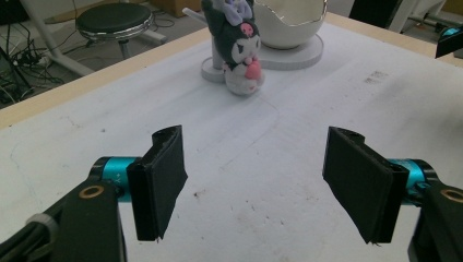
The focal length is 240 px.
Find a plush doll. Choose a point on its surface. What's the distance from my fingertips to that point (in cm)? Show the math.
Where the fingertips would meet: pixel (251, 146), depth ≈ 11.4 cm
Plush doll: pixel (232, 26), depth ≈ 29.6 cm
Forward = object depth - fingertip depth = 29.6 - 11.4 = 18.2 cm
Right of the fingertips ≈ -0.9 cm
Down from the fingertips ≈ -13.8 cm
Distance = sqrt(forward^2 + right^2 + down^2) = sqrt(18.2^2 + (-0.9)^2 + (-13.8)^2) = 22.9 cm
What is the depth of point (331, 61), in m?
0.42
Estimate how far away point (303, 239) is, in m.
0.21
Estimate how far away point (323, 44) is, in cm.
43.8
